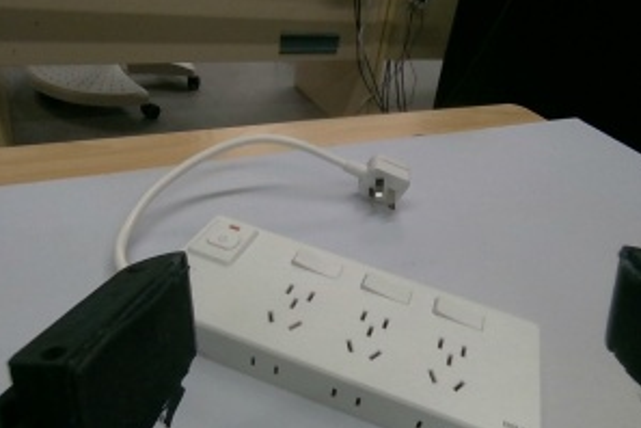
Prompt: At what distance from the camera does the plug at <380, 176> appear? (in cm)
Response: 36.8 cm

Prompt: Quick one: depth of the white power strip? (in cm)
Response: 24.2 cm

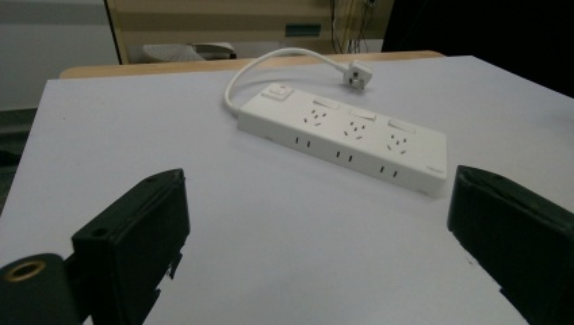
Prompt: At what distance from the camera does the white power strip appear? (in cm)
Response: 28.6 cm

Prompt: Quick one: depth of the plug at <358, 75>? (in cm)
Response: 42.5 cm

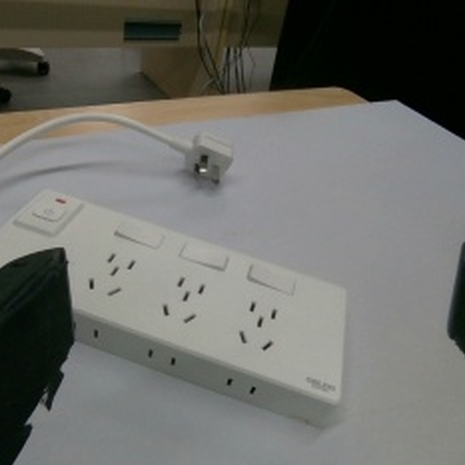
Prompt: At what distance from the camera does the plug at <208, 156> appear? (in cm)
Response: 36.1 cm

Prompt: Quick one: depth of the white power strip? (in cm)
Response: 23.9 cm

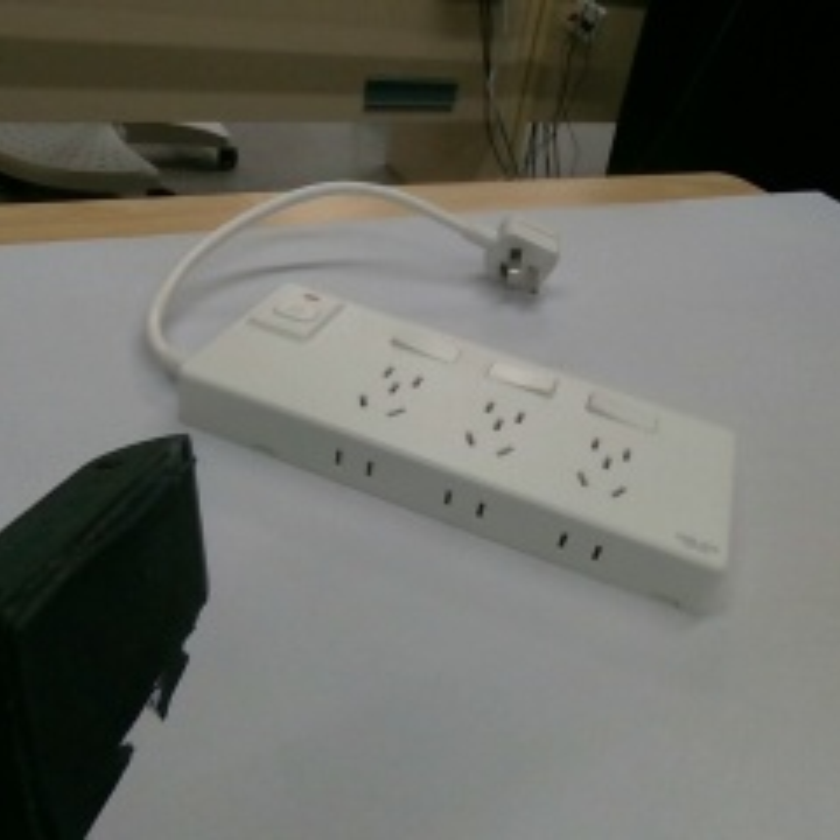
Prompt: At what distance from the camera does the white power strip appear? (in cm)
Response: 28.2 cm

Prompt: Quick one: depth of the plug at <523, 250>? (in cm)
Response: 41.7 cm

